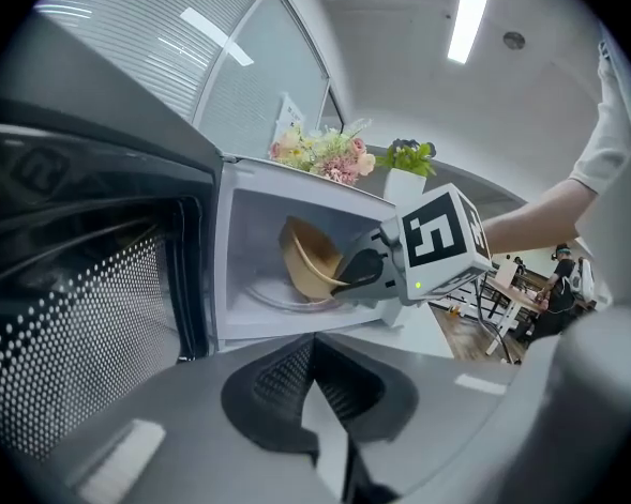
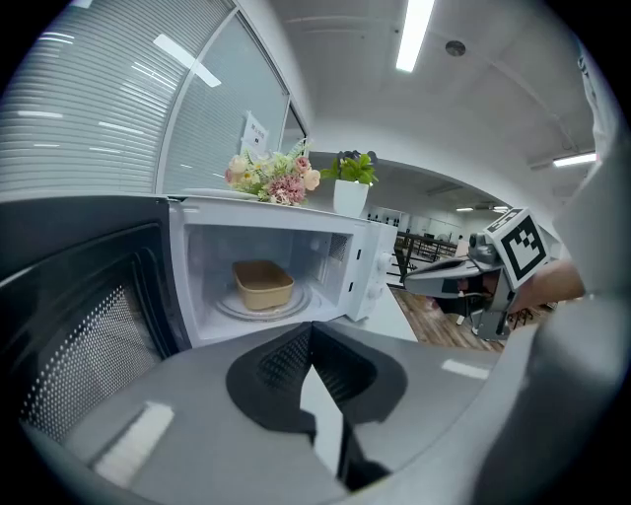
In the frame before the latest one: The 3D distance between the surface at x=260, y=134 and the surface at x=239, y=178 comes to 0.94 m.
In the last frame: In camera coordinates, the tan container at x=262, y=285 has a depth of 0.36 m.
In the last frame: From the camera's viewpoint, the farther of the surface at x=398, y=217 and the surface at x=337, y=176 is the surface at x=398, y=217.
